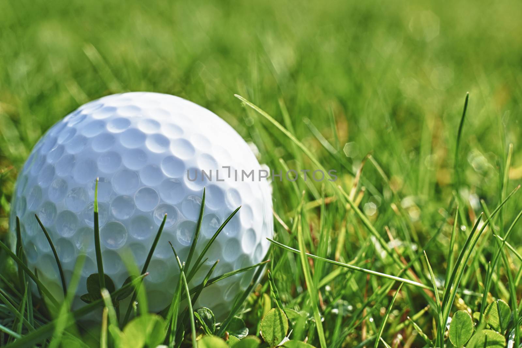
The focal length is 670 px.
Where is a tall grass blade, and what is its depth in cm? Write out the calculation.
Position in the image: (145, 269)
Endpoints: (124, 325), (165, 214)
Apparent span = sqrt((165 - 124)^2 + (325 - 214)^2) = 118 px
Physical span: about 1.8 cm
Distance = focal length * physical span / apparent span = 670 * 1.8 / 118 = 10.2 cm
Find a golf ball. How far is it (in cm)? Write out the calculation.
Position in the image: (143, 194)
Endpoints: (16, 184), (271, 209)
Apparent span = sqrt((271 - 16)^2 + (209 - 184)^2) = 256 px
Physical span: about 4.2 cm
Distance = focal length * physical span / apparent span = 670 * 4.2 / 256 = 11.0 cm
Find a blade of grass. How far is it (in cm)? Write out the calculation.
Position in the image: (353, 267)
Endpoints: (268, 239), (431, 288)
Apparent span = sqrt((431 - 268)^2 + (288 - 239)^2) = 170 px
Physical span: about 2.6 cm
Distance = focal length * physical span / apparent span = 670 * 2.6 / 170 = 10.2 cm
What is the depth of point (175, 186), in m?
0.108
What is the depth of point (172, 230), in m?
0.106
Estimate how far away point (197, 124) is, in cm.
11.8
